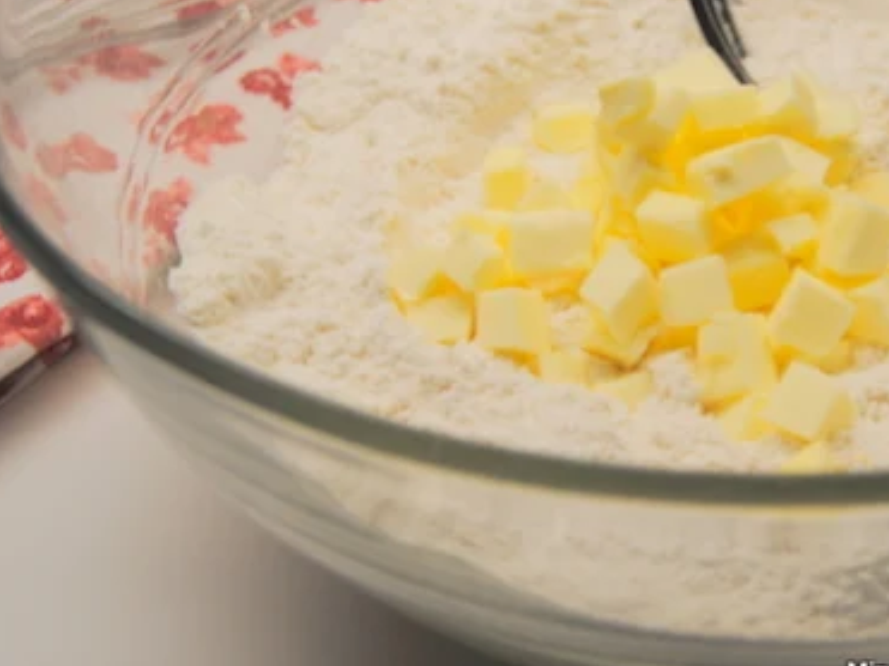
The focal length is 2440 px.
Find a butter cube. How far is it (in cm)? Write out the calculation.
Location: (739, 171)
Endpoints: (688, 183), (787, 156)
Size in the image = √((787 − 688)² + (183 − 156)²) = 103 px
Physical size ≈ 1.6 cm
Depth = focal length × physical size ÷ size in the image = 2440 × 1.6 ÷ 103 = 37.9 cm
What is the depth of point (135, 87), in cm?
41.8
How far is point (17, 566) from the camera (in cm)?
37.6
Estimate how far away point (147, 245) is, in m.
0.400
